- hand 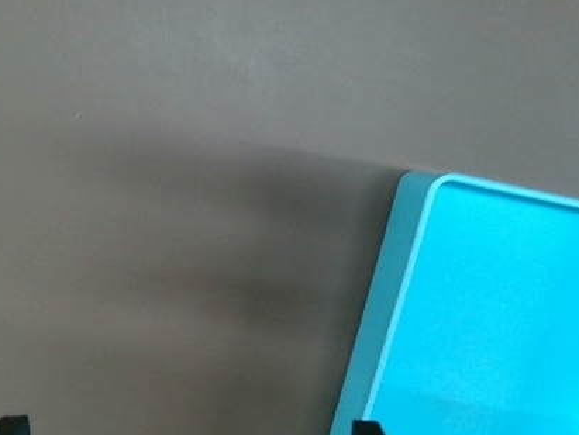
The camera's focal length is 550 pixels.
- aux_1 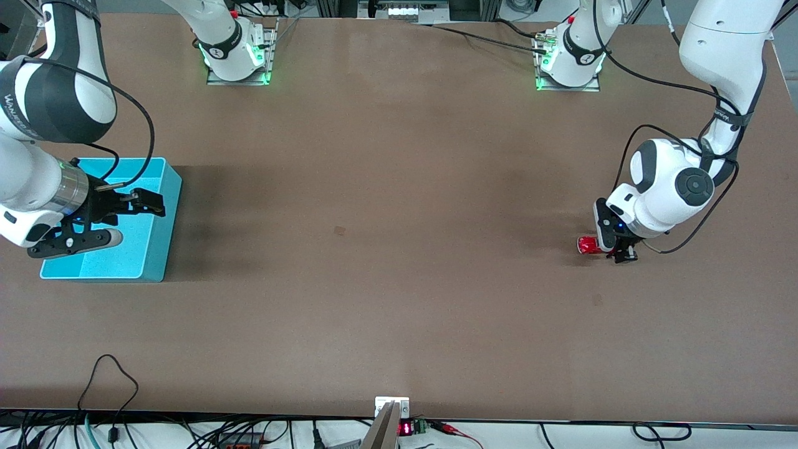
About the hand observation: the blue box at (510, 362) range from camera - 48 cm
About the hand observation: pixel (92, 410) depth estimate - 47 cm
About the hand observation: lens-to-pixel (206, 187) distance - 44 cm
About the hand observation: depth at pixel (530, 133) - 45 cm
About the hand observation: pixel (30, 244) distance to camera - 43 cm
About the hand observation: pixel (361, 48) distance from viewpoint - 42 cm
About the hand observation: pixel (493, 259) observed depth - 46 cm
